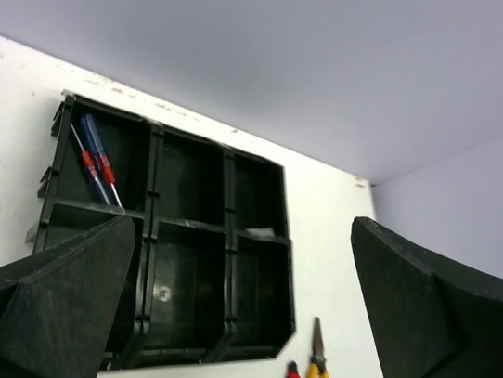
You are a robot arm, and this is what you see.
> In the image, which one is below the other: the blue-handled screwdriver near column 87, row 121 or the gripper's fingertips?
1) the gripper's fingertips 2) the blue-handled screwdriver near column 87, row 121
1) the gripper's fingertips
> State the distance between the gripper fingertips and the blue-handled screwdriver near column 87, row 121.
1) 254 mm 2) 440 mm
2) 440 mm
